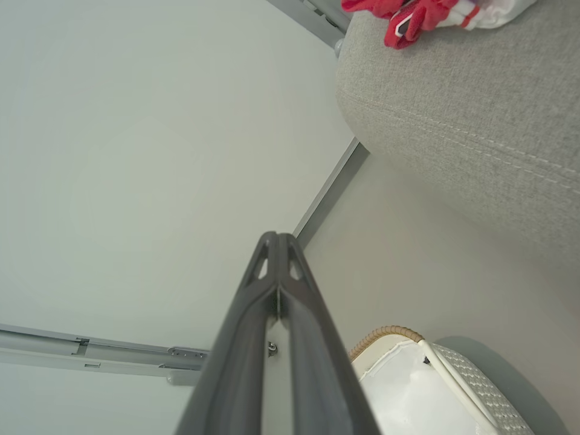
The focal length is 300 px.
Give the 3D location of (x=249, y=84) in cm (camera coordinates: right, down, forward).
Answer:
(-8.1, -26.4, 58.2)

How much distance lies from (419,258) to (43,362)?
2.819 ft

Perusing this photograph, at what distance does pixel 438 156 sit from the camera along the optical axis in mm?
230

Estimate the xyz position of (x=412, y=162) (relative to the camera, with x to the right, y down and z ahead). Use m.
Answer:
(0.109, -0.049, 0.273)

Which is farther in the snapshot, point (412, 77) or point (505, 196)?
point (412, 77)

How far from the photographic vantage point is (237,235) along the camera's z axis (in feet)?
2.489

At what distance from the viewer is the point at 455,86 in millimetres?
201

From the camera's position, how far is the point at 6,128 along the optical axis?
49.0 cm

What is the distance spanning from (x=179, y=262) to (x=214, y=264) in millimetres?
91

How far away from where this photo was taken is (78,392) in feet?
2.084

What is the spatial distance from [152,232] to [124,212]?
3.11 inches

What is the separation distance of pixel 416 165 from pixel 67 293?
84.0 centimetres

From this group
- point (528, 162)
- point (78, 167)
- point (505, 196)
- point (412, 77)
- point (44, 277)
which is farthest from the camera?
point (44, 277)

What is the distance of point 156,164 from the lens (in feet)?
2.004

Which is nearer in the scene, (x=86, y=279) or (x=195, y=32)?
(x=195, y=32)

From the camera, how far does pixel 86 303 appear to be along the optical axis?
73.8 centimetres

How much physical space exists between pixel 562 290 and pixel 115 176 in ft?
2.491

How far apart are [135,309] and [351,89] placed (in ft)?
2.581

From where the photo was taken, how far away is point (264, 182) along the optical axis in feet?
2.305

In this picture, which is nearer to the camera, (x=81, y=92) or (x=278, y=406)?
(x=81, y=92)

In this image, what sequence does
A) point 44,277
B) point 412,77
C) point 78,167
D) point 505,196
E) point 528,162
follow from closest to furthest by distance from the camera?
point 528,162, point 505,196, point 412,77, point 78,167, point 44,277

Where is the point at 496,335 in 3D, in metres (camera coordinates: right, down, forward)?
(0.285, 0.163, 0.425)

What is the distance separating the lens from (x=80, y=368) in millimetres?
677
